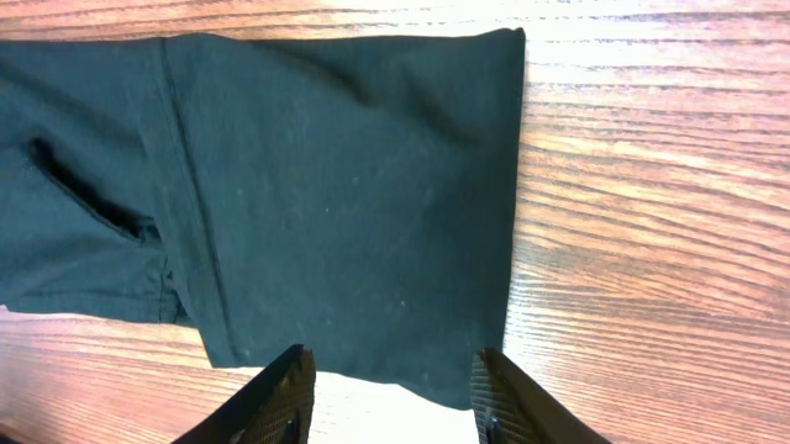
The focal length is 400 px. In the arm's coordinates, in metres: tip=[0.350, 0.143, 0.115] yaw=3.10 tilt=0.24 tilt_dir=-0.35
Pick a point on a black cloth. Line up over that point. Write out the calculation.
Black cloth: at (259, 234)
Where the gripper would land: (443, 216)
Error right in the image ≈ -0.094 m
Error up in the image ≈ -0.014 m
Image right, in the arm's axes = (cos(yaw), sin(yaw)) = (cos(3.10), sin(3.10)) = (-0.999, 0.042)
Image up, in the arm's axes = (-sin(yaw), cos(yaw)) = (-0.042, -0.999)
Move = error right × image right + error up × image up = -0.094 × (-0.999, 0.042) + (-0.014) × (-0.042, -0.999) = (0.094, 0.010) m
New position = tip + move = (0.350, 0.143) + (0.094, 0.010) = (0.444, 0.153) m
Distance to move = √(0.094² + 0.010²) = 0.095 m
Already lined up (within 0.02 m)? 0.095 ≥ 0.02, so no
